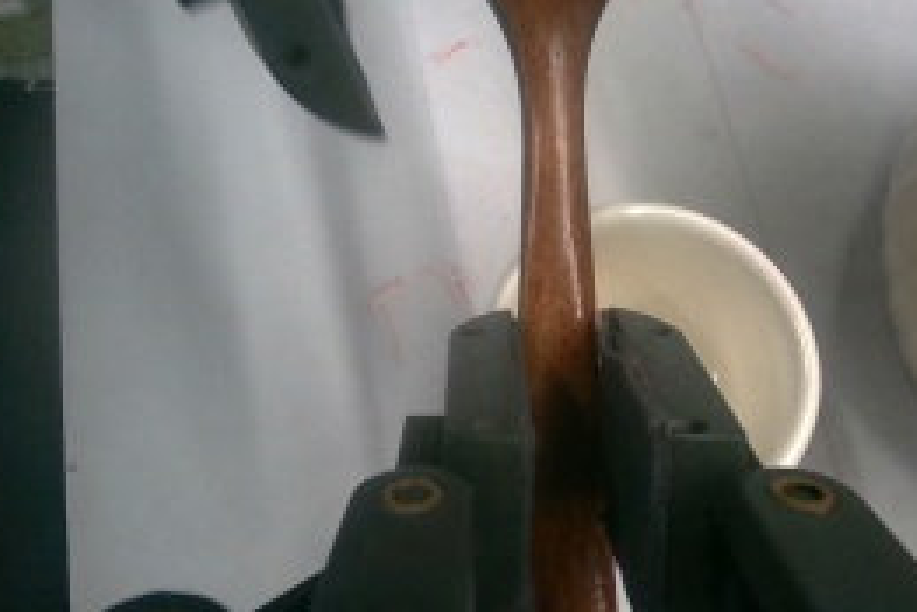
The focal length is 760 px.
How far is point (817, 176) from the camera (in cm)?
23.5
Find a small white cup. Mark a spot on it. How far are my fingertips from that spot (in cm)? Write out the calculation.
Where the fingertips would meet: pixel (552, 375), depth ~ 11.2 cm
Small white cup: pixel (680, 271), depth ~ 16.2 cm
Ahead = object depth - fingertip depth = 16.2 - 11.2 = 5.0 cm
Right of the fingertips ~ 3.1 cm
Down from the fingertips ~ -1.9 cm
Distance = sqrt(ahead**2 + right**2 + down**2) = sqrt(5.0**2 + 3.1**2 + (-1.9)**2) = 6.2 cm
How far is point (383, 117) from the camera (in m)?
0.227
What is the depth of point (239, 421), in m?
0.199
